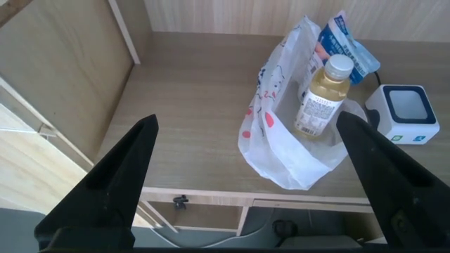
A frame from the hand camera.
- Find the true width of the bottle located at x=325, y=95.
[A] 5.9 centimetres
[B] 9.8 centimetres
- A
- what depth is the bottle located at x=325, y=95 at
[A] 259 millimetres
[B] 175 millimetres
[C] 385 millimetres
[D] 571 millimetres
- C
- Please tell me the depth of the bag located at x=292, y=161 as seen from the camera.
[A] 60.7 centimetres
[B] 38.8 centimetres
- B
